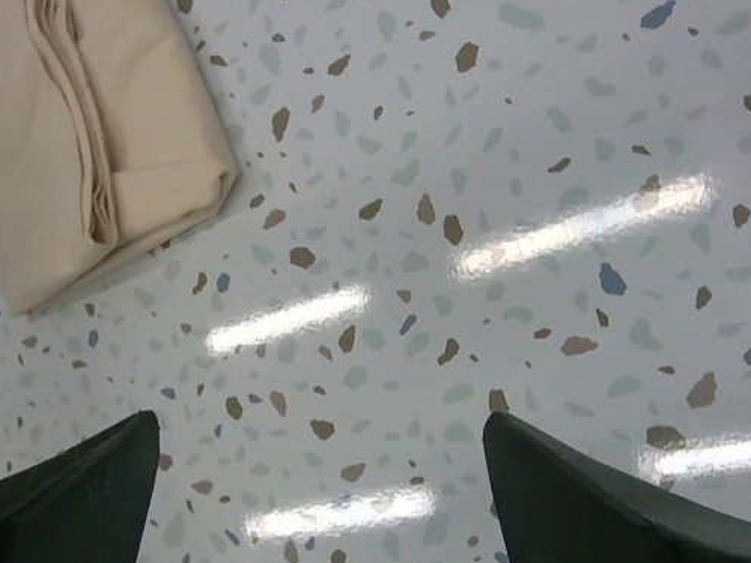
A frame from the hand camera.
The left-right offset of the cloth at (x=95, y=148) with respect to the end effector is 18.1 centimeters to the left.
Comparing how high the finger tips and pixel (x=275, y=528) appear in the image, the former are higher.
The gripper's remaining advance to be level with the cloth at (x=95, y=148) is 33.9 centimeters.
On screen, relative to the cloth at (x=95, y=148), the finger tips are lower.
